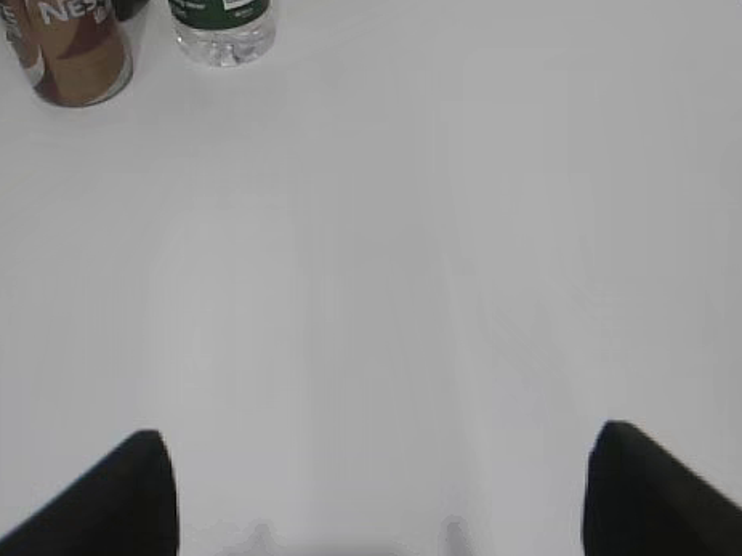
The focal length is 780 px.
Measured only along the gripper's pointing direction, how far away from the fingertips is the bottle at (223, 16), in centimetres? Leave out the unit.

25.3

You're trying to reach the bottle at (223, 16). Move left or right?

left

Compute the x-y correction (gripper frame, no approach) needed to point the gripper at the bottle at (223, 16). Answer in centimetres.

6.2 to the left, then 5.3 up

